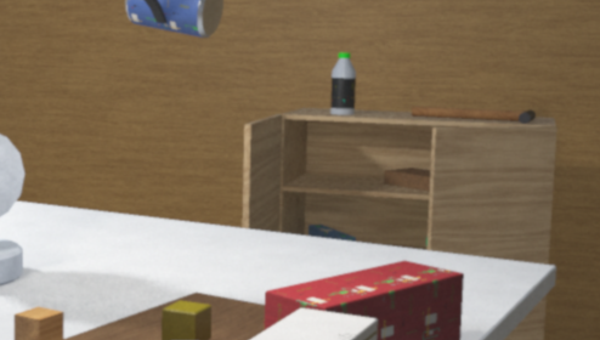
| distance from the point at 46,247 to the can near 179,4 | 37.0 centimetres |
| distance from the block near 39,335 to the point at 227,237 | 59.8 centimetres |
| distance from the point at 255,293 to the point at 475,143 | 119.2 centimetres |
| distance from the point at 467,301 to the point at 86,328 | 41.9 centimetres |
| farther of the point at 467,301 and the block near 39,335 | the point at 467,301 |
| the can near 179,4 depth (from camera) | 124.9 centimetres |
